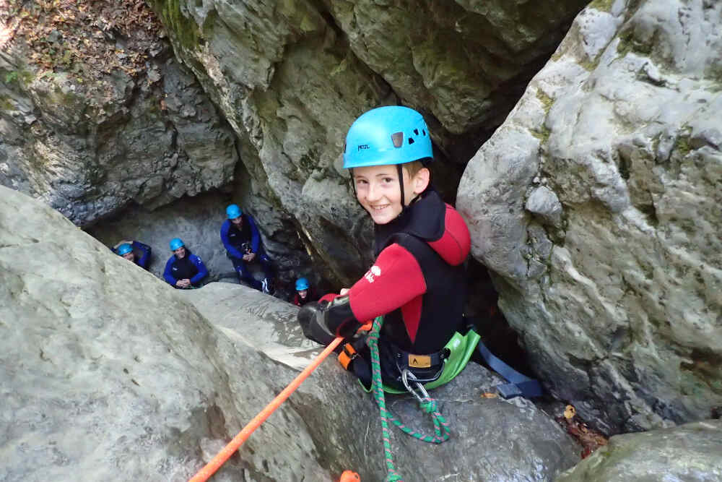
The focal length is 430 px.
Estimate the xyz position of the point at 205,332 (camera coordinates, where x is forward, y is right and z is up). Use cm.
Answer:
(218, -80, -47)

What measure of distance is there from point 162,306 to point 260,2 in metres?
3.47

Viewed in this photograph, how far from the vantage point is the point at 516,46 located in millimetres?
2896

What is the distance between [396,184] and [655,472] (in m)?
1.66

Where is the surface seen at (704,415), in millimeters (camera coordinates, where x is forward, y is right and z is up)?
(1840, 1481, -754)

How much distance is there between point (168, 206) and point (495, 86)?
24.9 feet

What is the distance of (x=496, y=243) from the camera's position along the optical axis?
2.38m

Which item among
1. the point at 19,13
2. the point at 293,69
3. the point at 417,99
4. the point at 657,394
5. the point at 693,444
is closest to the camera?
the point at 693,444

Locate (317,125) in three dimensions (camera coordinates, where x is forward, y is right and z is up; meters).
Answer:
(5.03, -0.52, 1.36)

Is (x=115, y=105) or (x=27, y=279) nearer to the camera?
(x=27, y=279)

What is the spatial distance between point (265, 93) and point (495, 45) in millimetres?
3175

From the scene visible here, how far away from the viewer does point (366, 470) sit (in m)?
2.25

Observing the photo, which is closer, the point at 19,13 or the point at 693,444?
the point at 693,444

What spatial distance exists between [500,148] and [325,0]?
2511mm

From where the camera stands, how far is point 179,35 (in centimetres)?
590

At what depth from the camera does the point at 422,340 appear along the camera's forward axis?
8.56 feet

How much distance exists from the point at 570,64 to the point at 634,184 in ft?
2.51

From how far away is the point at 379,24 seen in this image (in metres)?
3.40

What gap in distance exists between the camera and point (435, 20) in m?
3.18

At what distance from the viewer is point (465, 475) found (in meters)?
2.39

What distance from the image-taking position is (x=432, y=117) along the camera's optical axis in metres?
3.90

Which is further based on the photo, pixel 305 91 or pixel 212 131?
pixel 212 131

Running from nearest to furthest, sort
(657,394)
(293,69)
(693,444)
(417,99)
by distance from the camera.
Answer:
(693,444) → (657,394) → (417,99) → (293,69)
